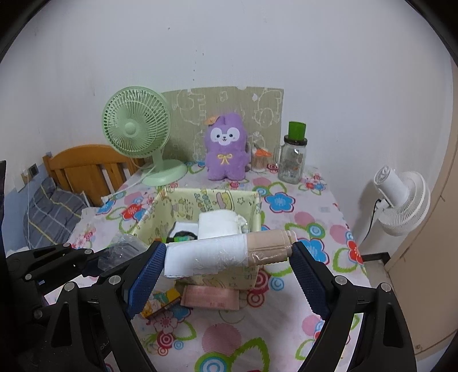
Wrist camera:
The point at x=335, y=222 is 0.0 inches above the table.
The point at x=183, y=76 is 13.3 inches above the table.
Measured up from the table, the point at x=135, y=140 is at 6.8 inches.
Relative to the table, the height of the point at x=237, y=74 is 12.9 inches.
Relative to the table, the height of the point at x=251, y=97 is 9.6 inches.
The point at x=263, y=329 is 0.0 inches above the table.
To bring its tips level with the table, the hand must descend 7.1 inches.
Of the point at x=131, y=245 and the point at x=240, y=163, the point at x=240, y=163 is lower.
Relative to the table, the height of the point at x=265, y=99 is 9.5 inches.
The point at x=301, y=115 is 7.7 inches above the table.
